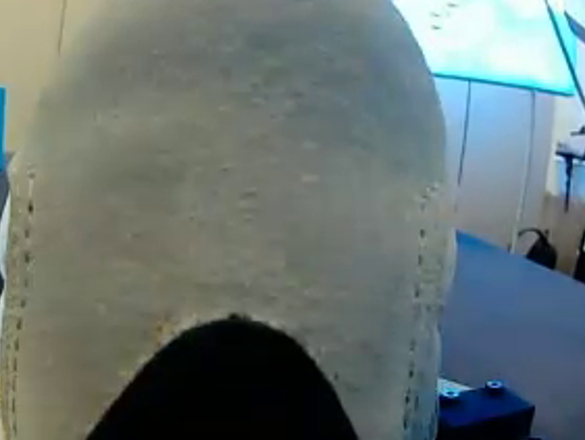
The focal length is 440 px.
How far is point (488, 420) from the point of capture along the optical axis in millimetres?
76

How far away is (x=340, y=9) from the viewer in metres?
0.059

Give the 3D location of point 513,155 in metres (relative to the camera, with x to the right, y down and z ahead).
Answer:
(1.395, -0.376, 2.490)

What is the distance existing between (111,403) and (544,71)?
203.6 centimetres

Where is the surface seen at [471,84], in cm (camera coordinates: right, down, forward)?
(110.9, -78.8, 242.6)

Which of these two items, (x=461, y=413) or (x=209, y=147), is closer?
(x=209, y=147)

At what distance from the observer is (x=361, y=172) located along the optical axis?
6.0cm

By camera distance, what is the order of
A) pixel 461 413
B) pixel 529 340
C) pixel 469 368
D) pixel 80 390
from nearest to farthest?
pixel 80 390, pixel 461 413, pixel 469 368, pixel 529 340

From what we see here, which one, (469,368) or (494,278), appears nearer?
(469,368)

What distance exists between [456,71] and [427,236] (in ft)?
6.457

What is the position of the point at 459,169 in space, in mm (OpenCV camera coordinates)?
(1010, -285, 2509)

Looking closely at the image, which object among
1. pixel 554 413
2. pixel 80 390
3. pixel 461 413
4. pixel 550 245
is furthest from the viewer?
pixel 550 245

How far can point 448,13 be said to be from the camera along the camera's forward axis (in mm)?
1745

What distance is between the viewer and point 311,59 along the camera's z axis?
0.188 feet

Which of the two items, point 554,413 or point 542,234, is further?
point 542,234

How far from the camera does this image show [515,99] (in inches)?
94.91

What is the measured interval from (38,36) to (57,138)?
103.77 inches

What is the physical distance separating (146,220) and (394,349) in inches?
1.54

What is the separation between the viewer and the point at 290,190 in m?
0.057

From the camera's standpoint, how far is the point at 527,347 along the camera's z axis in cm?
22.5

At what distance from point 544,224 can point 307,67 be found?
3178 mm

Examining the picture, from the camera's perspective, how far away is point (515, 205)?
2.558 meters

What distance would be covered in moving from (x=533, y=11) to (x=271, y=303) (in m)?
2.063
